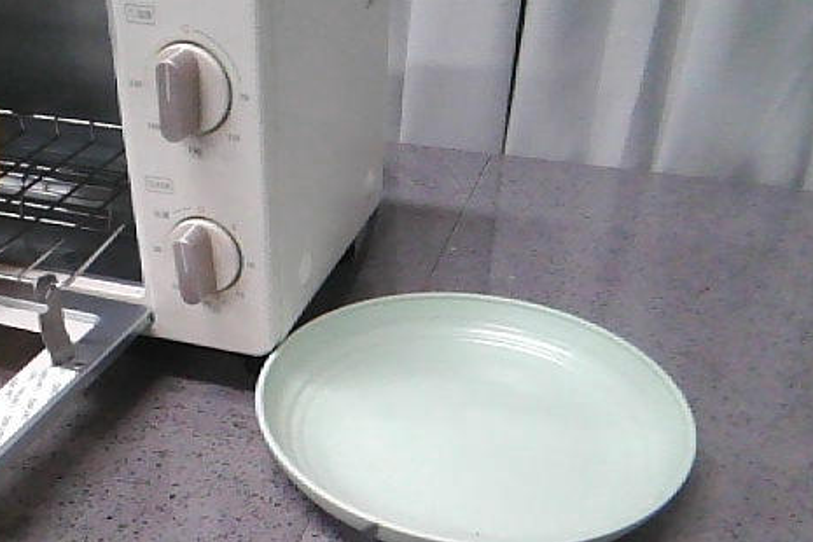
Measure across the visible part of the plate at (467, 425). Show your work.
Actual size ~ 18.9 cm
Edge pixels: (261, 428), (694, 428)
Size in pixels = 694 - 261 = 433 px
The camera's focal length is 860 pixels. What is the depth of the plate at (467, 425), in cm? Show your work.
Depth = focal length * actual size / size in pixels = 860 * 18.9 / 433 = 37.5 cm
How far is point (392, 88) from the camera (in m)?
0.73
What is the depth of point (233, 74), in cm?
34.2
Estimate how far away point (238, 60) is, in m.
0.34
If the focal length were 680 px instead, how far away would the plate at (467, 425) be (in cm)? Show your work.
Depth = focal length * actual size / size in pixels = 680 * 18.9 / 433 = 29.7 cm
